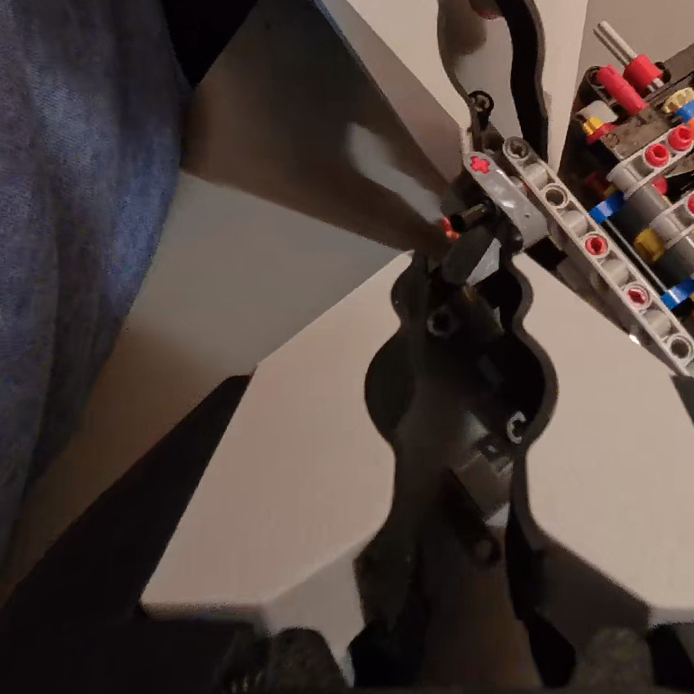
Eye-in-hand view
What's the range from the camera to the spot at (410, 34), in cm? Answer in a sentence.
From the lens, the spot at (410, 34) is about 13.0 cm away.

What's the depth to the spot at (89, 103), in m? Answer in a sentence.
The distance from the camera to the spot at (89, 103) is 0.161 m.

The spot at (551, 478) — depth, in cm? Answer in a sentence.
Seen from the camera, the spot at (551, 478) lies at a depth of 7.5 cm.

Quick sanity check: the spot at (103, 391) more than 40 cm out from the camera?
no

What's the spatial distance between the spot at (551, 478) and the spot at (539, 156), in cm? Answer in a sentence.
The spot at (551, 478) and the spot at (539, 156) are 10.1 cm apart.

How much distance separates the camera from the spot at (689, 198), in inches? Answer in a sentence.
The range from the camera to the spot at (689, 198) is 5.3 in.

